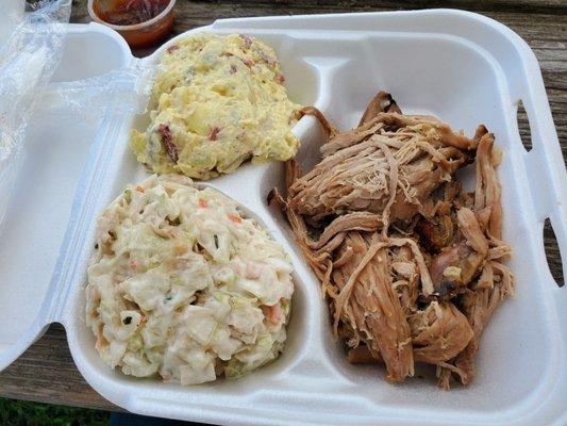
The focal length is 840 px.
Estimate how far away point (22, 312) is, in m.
0.44
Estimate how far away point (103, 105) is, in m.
0.46
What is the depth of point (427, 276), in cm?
39.6
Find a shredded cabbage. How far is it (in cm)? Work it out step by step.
Pixel: (186, 285)
Edges: (101, 215), (273, 358)
Span in the image = √((273 − 101)² + (358 − 215)²) = 224 px
Real span ≈ 10.1 cm
Distance from the camera = focal length × real span / span in the image = 840 × 10.1 / 224 = 37.9 cm
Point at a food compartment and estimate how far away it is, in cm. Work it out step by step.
Pixel: (465, 108)
Edges: (414, 37), (487, 411)
Span in the image = √((487 − 414)² + (411 − 37)²) = 381 px
Real span ≈ 20.1 cm
Distance from the camera = focal length × real span / span in the image = 840 × 20.1 / 381 = 44.3 cm
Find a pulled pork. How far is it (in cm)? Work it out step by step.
Pixel: (403, 239)
Edges: (369, 104), (446, 388)
Span in the image = √((446 − 369)² + (388 − 104)²) = 294 px
Real span ≈ 14.3 cm
Distance from the camera = focal length × real span / span in the image = 840 × 14.3 / 294 = 40.9 cm
